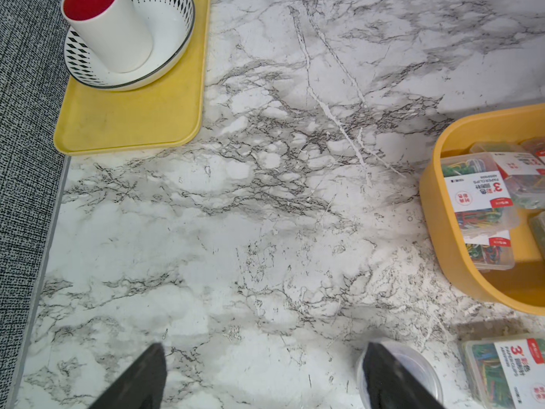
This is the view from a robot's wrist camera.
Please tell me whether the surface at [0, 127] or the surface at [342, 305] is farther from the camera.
The surface at [0, 127]

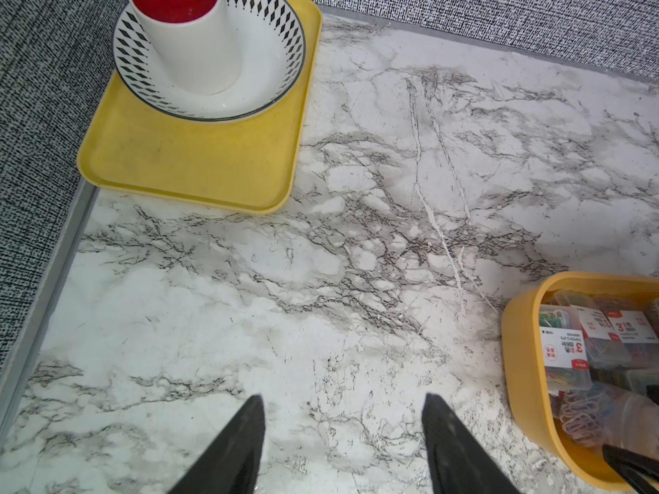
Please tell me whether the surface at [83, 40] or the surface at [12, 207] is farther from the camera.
The surface at [83, 40]

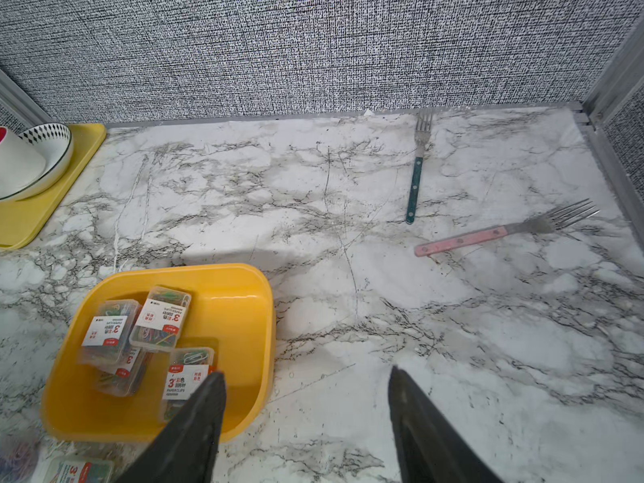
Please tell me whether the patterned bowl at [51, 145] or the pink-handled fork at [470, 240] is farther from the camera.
The patterned bowl

